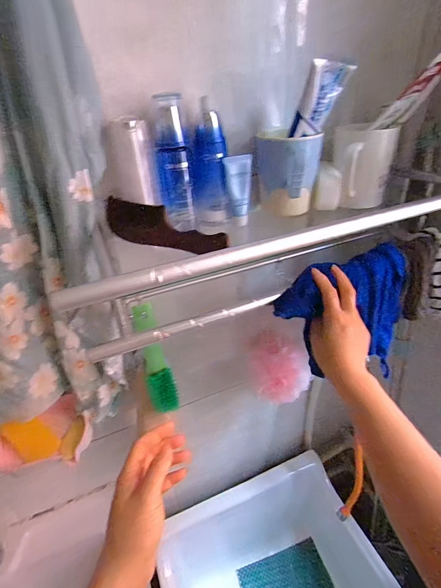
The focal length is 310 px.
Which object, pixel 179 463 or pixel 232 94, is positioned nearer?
pixel 179 463

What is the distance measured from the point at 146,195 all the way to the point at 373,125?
310mm

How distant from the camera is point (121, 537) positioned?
0.885ft

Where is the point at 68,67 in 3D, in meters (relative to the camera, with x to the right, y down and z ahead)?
(-0.149, -0.223, 0.306)

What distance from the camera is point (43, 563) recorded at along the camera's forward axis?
0.629 metres

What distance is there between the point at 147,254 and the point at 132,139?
157 millimetres

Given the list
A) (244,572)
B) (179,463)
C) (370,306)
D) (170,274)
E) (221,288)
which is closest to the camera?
(170,274)

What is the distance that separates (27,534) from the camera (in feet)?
2.033

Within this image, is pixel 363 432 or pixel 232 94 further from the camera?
pixel 232 94

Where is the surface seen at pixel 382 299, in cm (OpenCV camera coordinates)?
(25.8, 0.8, 49.5)

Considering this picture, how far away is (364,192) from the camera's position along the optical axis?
0.452 m

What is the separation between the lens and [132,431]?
0.735 metres

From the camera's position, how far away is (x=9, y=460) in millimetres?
457

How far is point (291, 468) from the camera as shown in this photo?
3.142 feet

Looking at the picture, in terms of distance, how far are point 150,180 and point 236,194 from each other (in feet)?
0.369

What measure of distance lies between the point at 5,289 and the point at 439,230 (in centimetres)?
62.7

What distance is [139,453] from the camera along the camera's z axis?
328 mm

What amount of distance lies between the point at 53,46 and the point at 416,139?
1.875ft

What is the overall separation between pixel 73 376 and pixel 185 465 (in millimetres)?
218

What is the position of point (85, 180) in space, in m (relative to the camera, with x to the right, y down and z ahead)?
(-0.148, -0.125, 0.342)

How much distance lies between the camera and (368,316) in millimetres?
510

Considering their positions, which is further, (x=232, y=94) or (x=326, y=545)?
(x=326, y=545)

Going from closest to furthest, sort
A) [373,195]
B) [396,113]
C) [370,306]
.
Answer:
1. [396,113]
2. [373,195]
3. [370,306]
